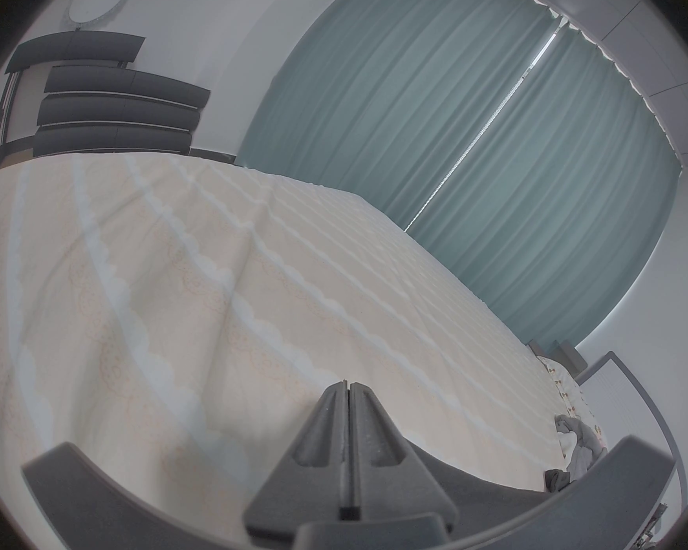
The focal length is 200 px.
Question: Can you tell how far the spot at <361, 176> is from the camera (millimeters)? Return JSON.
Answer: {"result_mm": 1369}

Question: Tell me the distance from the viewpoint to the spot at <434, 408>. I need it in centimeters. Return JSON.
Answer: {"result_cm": 16.9}

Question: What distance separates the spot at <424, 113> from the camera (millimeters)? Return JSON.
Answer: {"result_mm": 1076}

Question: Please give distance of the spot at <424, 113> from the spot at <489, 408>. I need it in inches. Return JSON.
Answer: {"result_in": 61.3}

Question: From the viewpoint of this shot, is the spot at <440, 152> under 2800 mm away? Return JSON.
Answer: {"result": true}

